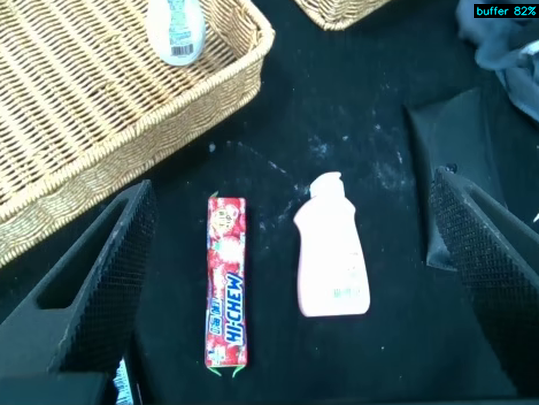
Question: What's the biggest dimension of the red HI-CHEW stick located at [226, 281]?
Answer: 0.125 meters

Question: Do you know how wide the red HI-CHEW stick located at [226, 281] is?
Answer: 0.027 meters

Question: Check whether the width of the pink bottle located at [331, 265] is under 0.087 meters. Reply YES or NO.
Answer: YES

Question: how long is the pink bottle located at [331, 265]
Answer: 0.115 meters

